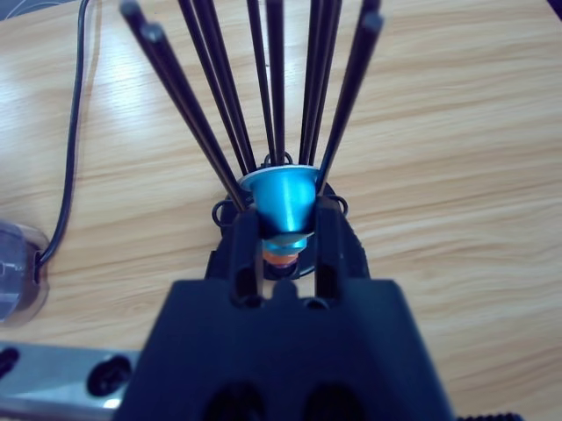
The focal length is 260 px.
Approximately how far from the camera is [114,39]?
1.010 feet

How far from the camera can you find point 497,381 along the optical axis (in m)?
0.203

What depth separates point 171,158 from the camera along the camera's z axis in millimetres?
263

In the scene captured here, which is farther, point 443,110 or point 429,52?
point 429,52

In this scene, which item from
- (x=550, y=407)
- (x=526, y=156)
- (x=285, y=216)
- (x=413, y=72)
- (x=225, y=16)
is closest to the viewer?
(x=285, y=216)

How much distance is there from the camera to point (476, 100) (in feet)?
0.901

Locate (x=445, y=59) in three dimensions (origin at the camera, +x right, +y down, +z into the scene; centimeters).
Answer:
(17.8, -18.4, 29.0)

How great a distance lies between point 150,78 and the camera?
29.0 cm

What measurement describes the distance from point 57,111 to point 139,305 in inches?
9.37

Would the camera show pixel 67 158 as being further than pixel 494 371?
Yes

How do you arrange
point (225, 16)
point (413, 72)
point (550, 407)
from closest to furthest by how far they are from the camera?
point (550, 407)
point (413, 72)
point (225, 16)

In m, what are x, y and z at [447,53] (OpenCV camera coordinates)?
(0.182, -0.192, 0.293)

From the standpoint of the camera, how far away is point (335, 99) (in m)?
0.277

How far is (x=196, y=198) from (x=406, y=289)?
208mm

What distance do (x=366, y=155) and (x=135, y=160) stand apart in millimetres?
232

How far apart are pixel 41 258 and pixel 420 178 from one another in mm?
358

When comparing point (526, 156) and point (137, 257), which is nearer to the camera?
point (137, 257)

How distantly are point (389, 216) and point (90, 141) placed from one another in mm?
311

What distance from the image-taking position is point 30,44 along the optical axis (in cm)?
31.2

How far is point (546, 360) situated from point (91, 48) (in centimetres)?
56.2

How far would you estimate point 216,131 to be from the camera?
0.886 feet

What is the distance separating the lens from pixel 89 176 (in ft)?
0.849

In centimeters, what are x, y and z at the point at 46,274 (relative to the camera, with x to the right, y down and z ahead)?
(-22.0, 4.9, 23.3)
